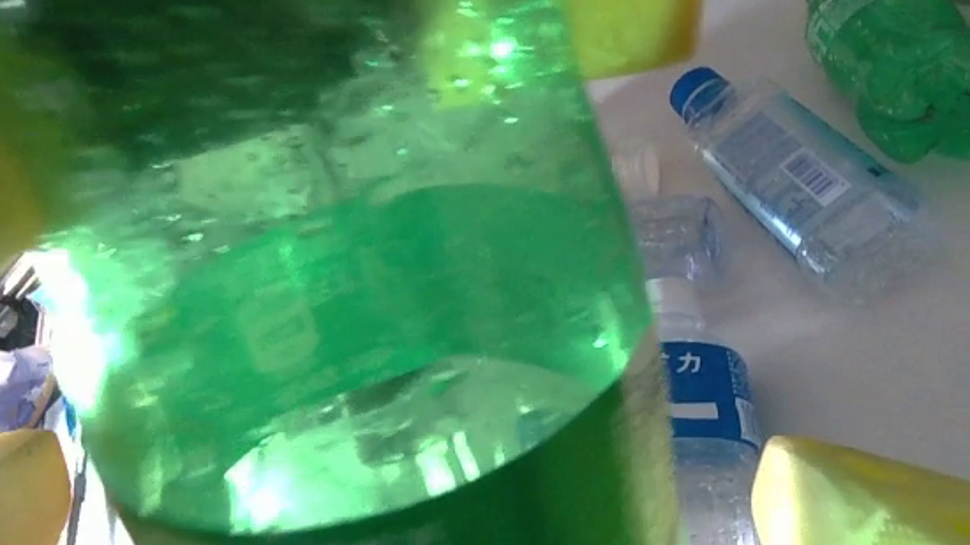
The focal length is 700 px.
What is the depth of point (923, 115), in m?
0.307
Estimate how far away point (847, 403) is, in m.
0.323
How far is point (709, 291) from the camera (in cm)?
39.0
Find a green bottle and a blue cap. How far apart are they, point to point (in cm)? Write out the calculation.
Green bottle: pixel (889, 39), depth ≈ 32.4 cm
Blue cap: pixel (697, 89), depth ≈ 40.7 cm
Difference across the image ≈ 5.7 cm
Depth difference = 40.7 - 32.4 = 8.3 cm
Total distance = sqrt(difference across the image^2 + depth difference^2) = sqrt(5.7^2 + 8.3^2) = 10.1 cm
